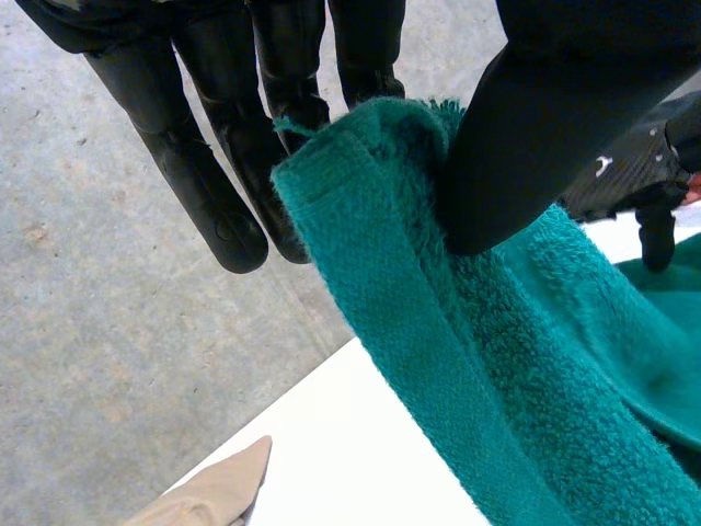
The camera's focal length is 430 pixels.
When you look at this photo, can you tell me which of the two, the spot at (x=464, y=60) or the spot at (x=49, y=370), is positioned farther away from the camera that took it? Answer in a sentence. The spot at (x=464, y=60) is the farther one.
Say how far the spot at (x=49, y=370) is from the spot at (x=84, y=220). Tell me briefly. About 20.9 cm apart.
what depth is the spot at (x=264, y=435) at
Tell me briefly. 62.3 cm or so.
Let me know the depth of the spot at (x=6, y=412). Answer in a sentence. I'd estimate 55.5 cm.
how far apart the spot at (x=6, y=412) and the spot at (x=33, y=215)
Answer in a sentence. My estimate is 26.0 cm.
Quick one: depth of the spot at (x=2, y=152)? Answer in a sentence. It's 54.2 cm away.
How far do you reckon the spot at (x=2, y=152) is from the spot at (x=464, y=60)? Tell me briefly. Somewhere around 82.3 cm.
